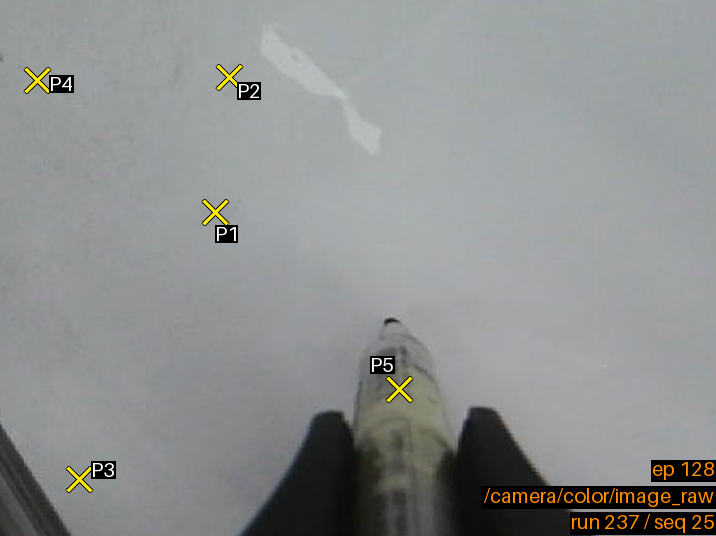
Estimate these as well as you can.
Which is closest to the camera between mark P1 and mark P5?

mark P5

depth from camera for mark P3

25.1 cm

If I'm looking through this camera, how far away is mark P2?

23.1 cm

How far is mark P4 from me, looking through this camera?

26.8 cm

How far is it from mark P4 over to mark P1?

8.7 cm

